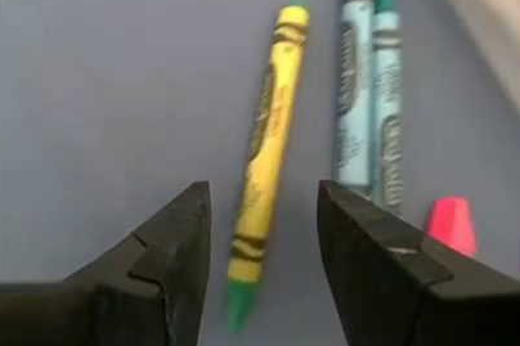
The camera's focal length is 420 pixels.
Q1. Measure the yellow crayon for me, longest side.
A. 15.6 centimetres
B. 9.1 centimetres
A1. B

